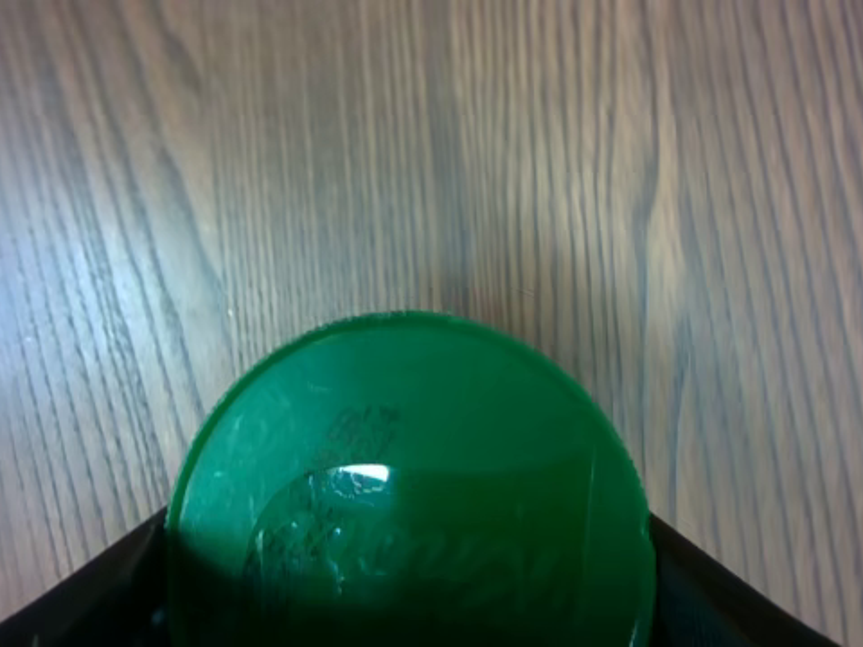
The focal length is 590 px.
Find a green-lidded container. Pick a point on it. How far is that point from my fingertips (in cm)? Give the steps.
Where the fingertips would meet: at (412, 535), depth ≈ 9.5 cm
Green-lidded container: at (409, 500), depth ≈ 7.4 cm
Forward = object depth − fingertip depth = 7.4 − 9.5 = -2.1 cm
Right of the fingertips ≈ 0.0 cm
Down from the fingertips ≈ -1.2 cm
Total distance = √(forward² + right² + down²) = √((-2.1)² + 0.0² + (-1.2)²) = 2.4 cm
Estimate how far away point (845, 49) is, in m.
0.19
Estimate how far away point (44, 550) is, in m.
0.23
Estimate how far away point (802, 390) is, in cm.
19.5
